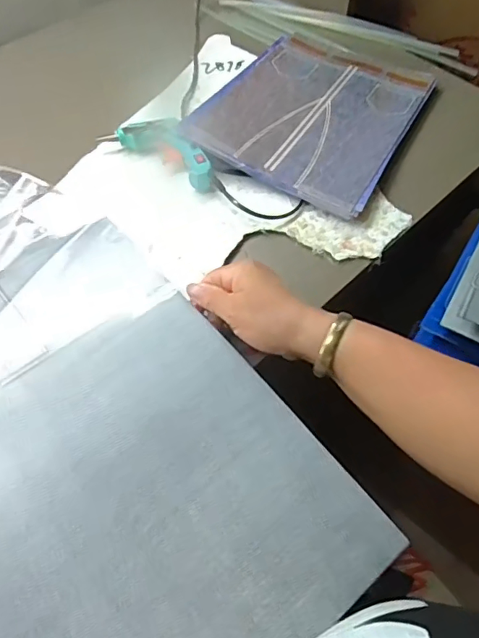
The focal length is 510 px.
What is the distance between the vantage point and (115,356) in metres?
0.41

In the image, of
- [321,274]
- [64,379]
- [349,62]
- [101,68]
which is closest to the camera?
[64,379]

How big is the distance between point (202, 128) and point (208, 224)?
0.12 m

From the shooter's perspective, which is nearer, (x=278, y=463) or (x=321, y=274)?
(x=278, y=463)

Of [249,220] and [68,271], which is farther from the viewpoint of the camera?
[249,220]

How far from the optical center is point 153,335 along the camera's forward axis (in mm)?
423

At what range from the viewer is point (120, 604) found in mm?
345

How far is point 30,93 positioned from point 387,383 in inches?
27.20

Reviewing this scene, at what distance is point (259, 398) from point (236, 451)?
4.5 centimetres

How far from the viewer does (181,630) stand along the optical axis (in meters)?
0.34

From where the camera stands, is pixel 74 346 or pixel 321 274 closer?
pixel 74 346

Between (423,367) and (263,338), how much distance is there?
12.2 centimetres

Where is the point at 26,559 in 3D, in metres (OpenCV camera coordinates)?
(-0.144, 0.163, 0.345)

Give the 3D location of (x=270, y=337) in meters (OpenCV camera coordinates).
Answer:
(0.024, 0.015, 0.404)

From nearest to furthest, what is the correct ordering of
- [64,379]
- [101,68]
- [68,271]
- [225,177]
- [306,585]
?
[306,585] → [64,379] → [68,271] → [225,177] → [101,68]

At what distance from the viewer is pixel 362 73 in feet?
2.23

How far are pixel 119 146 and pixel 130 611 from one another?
487 mm

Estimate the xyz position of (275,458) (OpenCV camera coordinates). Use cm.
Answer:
(2.8, 10.8, 39.4)

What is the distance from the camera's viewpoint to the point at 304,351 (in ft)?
1.30

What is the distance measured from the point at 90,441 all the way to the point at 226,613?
0.15 m

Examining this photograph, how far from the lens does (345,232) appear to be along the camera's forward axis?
0.54 metres

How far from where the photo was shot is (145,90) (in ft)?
2.59

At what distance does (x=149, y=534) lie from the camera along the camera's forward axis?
1.196 ft
